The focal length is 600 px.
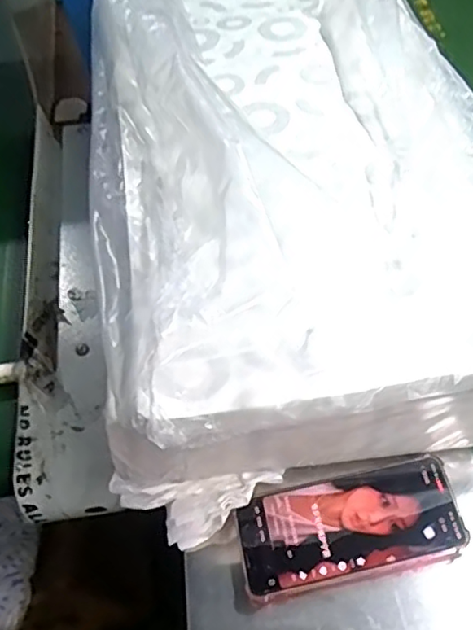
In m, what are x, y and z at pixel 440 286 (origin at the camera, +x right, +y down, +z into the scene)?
(0.146, -0.020, 0.422)

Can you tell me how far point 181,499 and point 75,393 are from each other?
0.752ft

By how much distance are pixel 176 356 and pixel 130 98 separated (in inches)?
12.87

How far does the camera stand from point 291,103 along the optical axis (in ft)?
1.920

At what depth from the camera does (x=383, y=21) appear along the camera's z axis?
0.623 metres

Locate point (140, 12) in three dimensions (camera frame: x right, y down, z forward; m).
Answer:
(-0.078, -0.257, 0.606)

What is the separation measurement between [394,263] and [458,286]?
2.03 inches

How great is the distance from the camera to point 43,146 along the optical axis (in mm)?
876

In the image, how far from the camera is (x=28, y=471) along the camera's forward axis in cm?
58.1

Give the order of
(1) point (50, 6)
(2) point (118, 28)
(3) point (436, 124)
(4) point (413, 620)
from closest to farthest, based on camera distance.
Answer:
(4) point (413, 620)
(3) point (436, 124)
(2) point (118, 28)
(1) point (50, 6)

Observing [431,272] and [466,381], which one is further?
[431,272]

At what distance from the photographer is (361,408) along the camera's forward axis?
0.364 m

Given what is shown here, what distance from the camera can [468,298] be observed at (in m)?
0.408

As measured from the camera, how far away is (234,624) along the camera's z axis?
388mm

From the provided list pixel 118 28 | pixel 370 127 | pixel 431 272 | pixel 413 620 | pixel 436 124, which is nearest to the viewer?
pixel 413 620

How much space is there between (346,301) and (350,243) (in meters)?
0.045

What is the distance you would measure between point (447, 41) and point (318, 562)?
821mm

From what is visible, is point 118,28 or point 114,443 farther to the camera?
point 118,28

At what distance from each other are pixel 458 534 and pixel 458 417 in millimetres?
86

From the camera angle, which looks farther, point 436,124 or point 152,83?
point 152,83

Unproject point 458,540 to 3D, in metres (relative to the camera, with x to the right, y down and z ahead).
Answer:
(0.157, 0.160, 0.388)

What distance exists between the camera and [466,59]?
34.61 inches

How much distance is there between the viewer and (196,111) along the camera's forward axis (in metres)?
0.490
